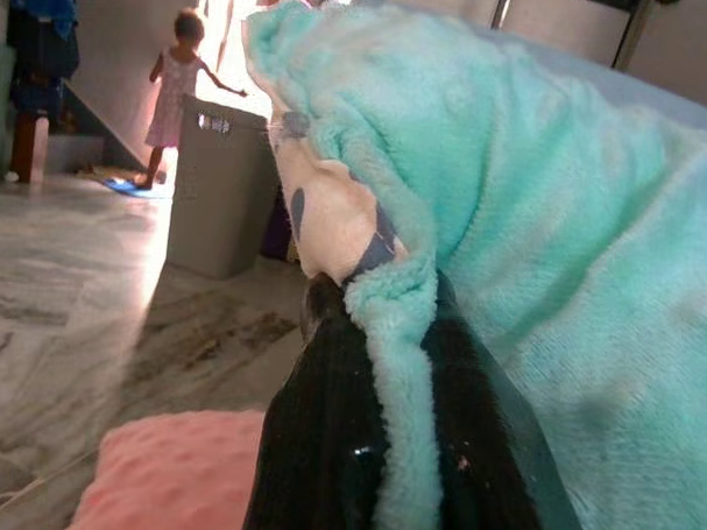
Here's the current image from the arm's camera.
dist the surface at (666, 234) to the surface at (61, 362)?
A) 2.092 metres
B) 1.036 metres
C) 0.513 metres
B
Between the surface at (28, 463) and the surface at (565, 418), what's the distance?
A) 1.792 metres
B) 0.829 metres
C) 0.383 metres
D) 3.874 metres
B
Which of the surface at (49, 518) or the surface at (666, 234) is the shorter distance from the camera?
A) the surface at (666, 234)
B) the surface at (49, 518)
A
